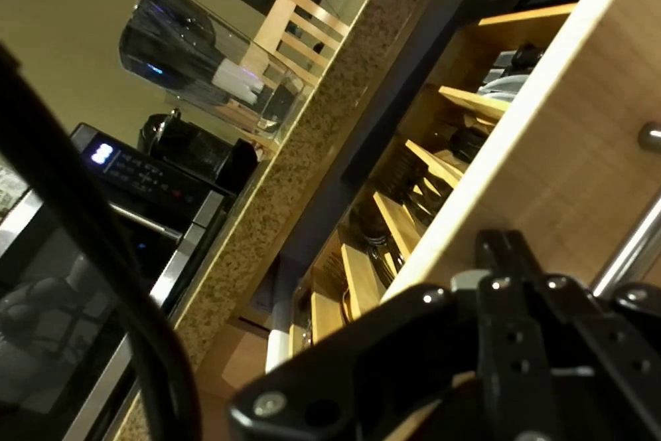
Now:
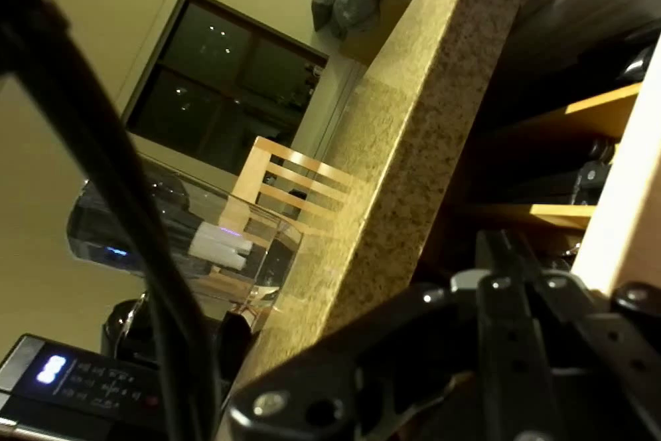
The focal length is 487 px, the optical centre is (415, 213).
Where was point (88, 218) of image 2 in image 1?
[134, 39]
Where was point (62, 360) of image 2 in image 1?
[110, 148]
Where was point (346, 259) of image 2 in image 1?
[308, 100]
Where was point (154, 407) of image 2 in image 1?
[177, 197]
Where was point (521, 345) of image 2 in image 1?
on the gripper
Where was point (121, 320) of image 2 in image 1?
[155, 128]
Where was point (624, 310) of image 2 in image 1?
on the gripper
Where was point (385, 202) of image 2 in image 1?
[338, 67]
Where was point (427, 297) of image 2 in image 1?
on the gripper
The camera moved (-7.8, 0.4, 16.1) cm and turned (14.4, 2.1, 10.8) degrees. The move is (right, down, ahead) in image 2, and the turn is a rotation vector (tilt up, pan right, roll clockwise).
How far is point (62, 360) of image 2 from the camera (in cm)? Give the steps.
In image 1: (110, 148)
Lens distortion: small
Corrected for the turn = (110, 148) rotated by (-14.4, -2.1, -10.8) degrees = (85, 333)
Disparity in y = 333 − 360 = -27 px
Pixels from centre = 333 − 213 = 120 px
Depth = (focal length × move down − pixels from centre × move ahead) / disparity = (487 × 0.4 − 120 × 16.1) / (-27) = (194.8 − 1932) / (-27) = -1737.2 / (-27) = 64.3 cm
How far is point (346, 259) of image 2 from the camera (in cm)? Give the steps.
In image 1: (308, 100)
Lens distortion: small
Corrected for the turn = (308, 100) rotated by (-14.4, -2.1, -10.8) degrees = (284, 247)
Disparity in x = 284 − 346 = -62 px
Pixels from centre = 284 − 415 = -131 px
Depth = (focal length × move right − pixels from centre × move ahead) / disparity = (487 × (-7.8) − (-131) × 16.1) / (-62) = (-3798.6 − (-2109.1)) / (-62) = -1689.5 / (-62) = 27.2 cm
